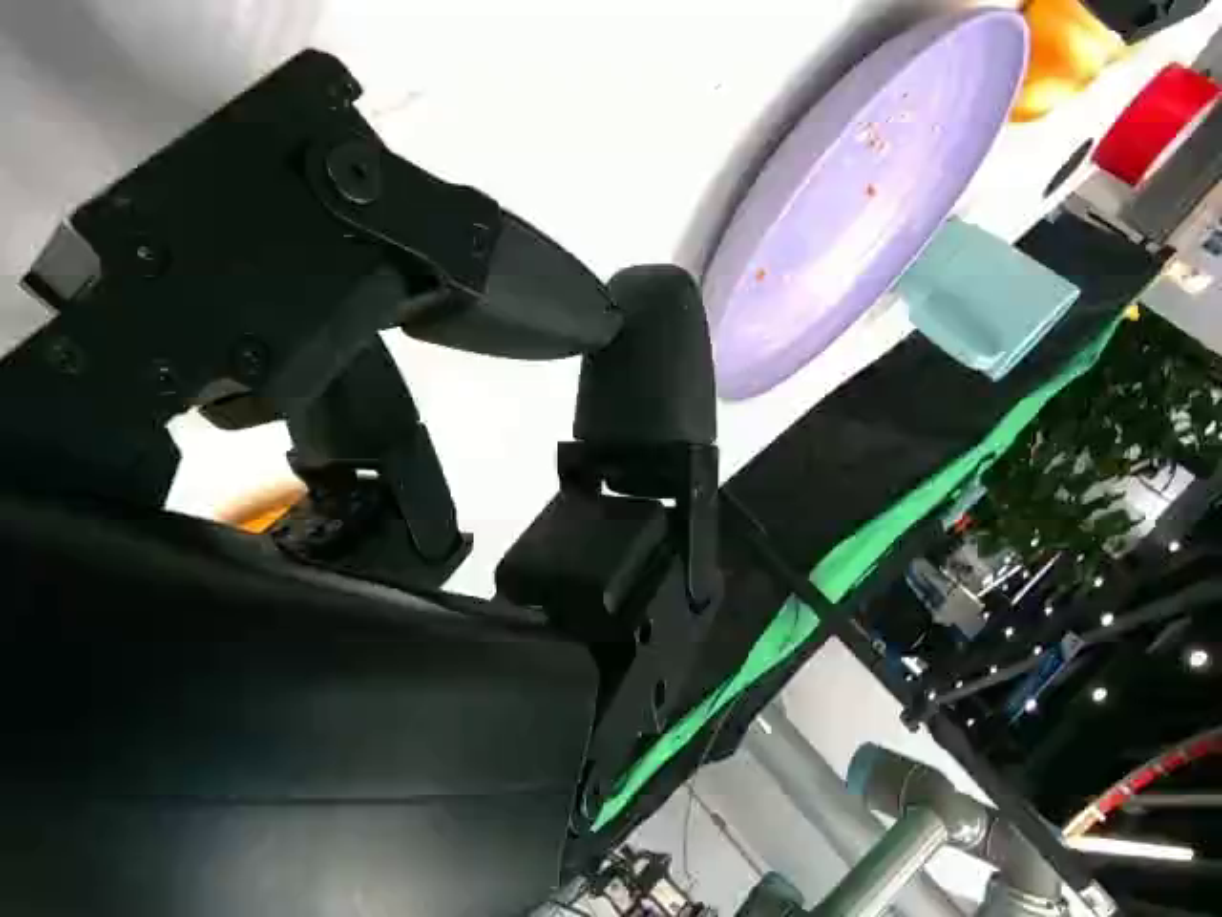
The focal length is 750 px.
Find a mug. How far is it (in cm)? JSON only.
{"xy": [986, 293], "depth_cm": 47.9}
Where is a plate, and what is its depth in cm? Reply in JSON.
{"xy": [860, 191], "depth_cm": 35.5}
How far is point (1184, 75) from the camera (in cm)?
62.9
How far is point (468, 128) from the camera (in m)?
0.174
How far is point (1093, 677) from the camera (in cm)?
494.5
